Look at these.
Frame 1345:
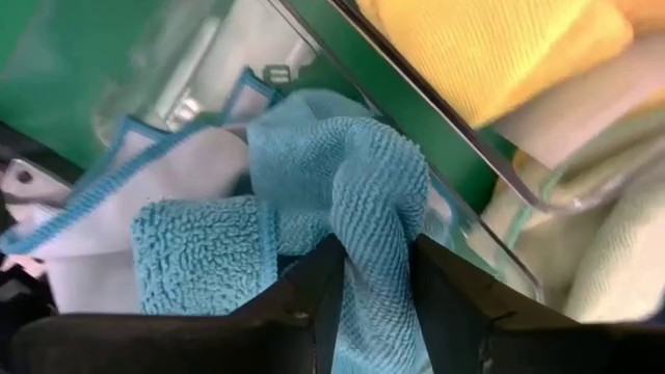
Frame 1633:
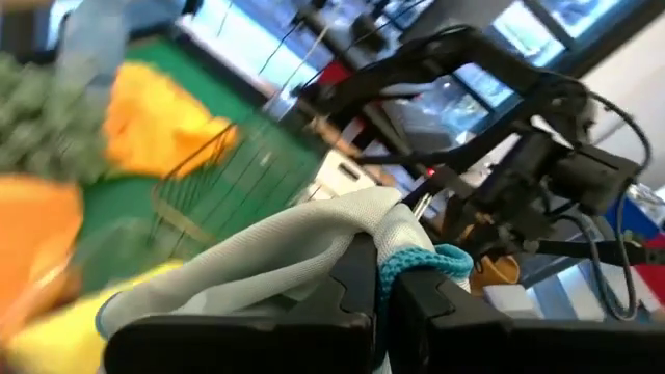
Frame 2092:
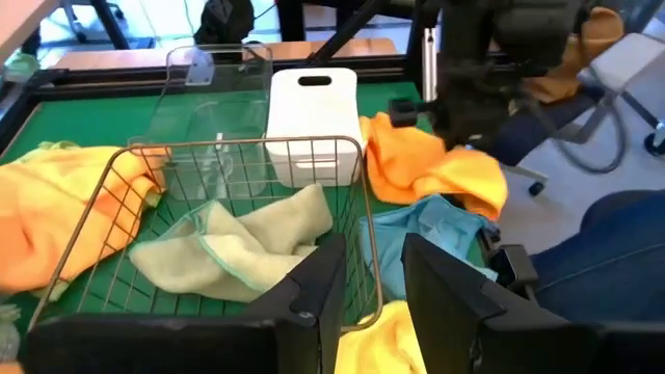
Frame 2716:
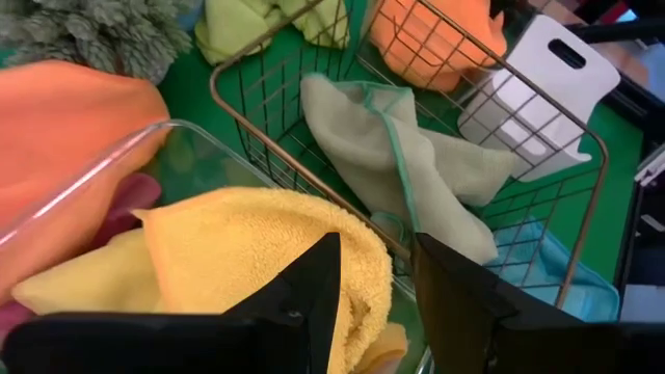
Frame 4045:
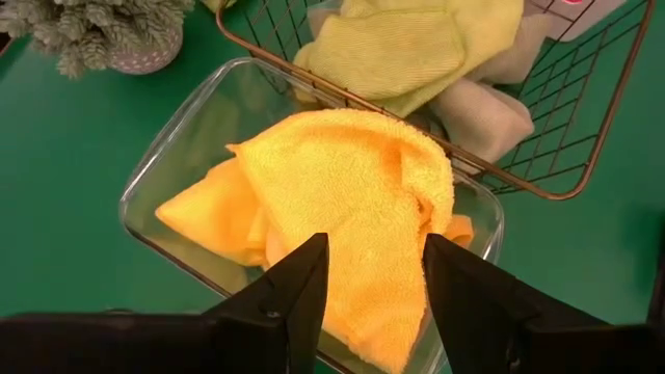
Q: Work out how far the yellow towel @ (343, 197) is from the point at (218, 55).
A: 259mm
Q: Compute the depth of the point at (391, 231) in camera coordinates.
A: 212mm
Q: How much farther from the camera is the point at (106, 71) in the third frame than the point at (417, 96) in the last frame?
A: 417mm
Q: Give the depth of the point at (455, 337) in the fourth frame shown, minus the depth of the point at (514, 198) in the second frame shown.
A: -364mm
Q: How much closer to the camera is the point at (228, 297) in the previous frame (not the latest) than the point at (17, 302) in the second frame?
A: 110mm
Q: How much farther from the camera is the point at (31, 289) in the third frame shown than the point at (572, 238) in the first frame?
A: 153mm
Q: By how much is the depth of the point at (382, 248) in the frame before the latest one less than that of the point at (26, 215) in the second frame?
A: 128mm
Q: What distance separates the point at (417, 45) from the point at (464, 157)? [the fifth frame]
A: 96mm
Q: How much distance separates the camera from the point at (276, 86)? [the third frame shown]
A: 534mm
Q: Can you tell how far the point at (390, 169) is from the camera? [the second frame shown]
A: 1073mm
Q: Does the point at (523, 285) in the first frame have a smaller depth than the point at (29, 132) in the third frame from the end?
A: Yes
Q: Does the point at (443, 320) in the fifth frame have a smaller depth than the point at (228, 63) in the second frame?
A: Yes
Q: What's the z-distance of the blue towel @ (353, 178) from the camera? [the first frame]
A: 98mm
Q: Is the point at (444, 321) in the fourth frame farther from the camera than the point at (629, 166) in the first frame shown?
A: No
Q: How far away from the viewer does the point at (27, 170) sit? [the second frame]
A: 335mm
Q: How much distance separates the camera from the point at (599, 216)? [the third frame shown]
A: 677mm
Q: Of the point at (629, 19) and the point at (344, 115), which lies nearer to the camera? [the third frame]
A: The point at (344, 115)
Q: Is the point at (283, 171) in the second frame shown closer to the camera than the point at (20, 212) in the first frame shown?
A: No
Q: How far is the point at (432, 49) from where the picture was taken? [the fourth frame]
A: 348mm
